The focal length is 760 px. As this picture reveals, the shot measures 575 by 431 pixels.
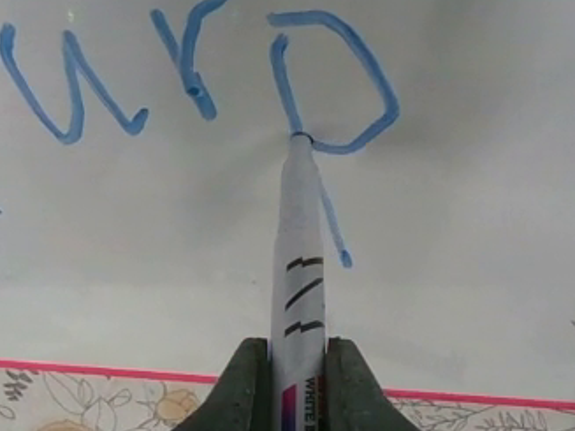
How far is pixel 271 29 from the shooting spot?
148 mm

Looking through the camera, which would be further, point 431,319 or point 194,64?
point 431,319

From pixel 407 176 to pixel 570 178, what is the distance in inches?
1.50

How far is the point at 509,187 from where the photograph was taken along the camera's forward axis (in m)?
0.182

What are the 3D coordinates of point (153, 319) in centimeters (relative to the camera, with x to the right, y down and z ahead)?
(-4.6, 3.6, 26.1)

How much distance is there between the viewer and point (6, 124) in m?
0.180

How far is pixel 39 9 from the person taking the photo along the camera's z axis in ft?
0.490

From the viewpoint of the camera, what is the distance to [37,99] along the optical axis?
0.172m

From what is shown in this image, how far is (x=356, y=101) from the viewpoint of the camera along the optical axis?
16.3cm

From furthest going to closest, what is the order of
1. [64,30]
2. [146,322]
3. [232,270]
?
1. [146,322]
2. [232,270]
3. [64,30]

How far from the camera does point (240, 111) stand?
0.552 feet

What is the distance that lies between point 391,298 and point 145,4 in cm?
12.4

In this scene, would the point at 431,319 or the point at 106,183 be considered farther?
the point at 431,319

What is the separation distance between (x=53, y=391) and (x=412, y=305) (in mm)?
176

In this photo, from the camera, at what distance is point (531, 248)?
8.03 inches

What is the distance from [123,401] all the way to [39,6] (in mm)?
218

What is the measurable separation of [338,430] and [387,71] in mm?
81

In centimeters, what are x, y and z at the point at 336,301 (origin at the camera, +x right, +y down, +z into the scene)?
(1.5, 2.7, 23.8)

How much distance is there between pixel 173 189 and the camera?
0.641ft

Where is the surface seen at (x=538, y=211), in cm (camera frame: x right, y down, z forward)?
(6.3, -0.1, 18.9)

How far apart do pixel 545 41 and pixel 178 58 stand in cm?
7.2

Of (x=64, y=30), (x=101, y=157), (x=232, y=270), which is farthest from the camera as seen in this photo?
(x=232, y=270)
